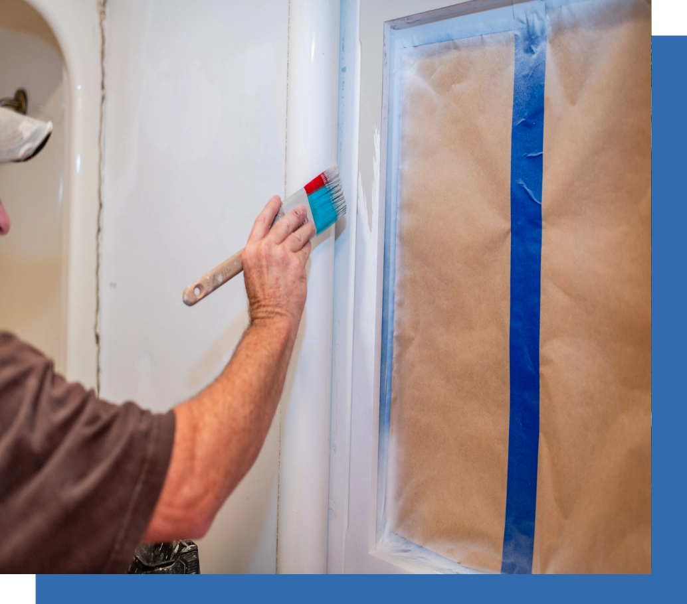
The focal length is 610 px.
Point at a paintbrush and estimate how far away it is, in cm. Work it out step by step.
Pixel: (317, 209)
Opposite edges: (183, 301), (340, 183)
Size in pixels = √((340 - 183)² + (301 - 183)²) = 196 px
Actual size ≈ 26.0 cm
Depth = focal length · actual size / size in pixels = 610 · 26.0 / 196 = 80.9 cm
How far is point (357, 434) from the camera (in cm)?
84.7
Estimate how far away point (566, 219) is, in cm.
70.2
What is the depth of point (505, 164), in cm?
73.7
